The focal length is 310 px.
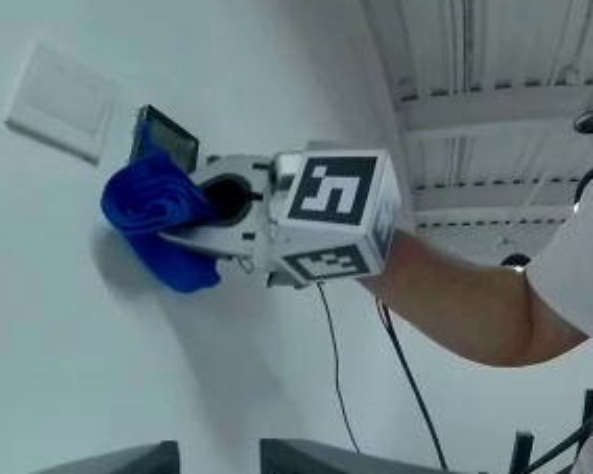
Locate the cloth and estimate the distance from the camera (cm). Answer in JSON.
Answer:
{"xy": [153, 209], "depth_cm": 22.6}

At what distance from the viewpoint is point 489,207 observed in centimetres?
420.1

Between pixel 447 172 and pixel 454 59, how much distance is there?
1906mm

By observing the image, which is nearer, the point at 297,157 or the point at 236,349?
the point at 297,157

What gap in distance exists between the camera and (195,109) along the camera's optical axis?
0.39 m

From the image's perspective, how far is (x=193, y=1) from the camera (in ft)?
1.33

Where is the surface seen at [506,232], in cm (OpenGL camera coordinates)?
(330.2, 14.4, -480.9)

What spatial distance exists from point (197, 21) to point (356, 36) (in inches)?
60.57

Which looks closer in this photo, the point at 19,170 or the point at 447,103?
the point at 19,170

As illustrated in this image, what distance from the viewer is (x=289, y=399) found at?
1.803 ft

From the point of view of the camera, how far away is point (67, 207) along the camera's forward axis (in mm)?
218

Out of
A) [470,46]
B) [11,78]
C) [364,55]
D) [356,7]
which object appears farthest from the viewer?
[470,46]

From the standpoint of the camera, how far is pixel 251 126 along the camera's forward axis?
20.77 inches

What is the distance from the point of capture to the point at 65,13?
0.22 m

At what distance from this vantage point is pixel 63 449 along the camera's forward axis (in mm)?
173

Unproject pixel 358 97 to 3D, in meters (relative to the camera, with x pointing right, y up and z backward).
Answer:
(0.310, 0.672, -1.529)

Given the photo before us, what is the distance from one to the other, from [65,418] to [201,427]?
186 mm

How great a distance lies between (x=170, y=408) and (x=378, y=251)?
26.8cm
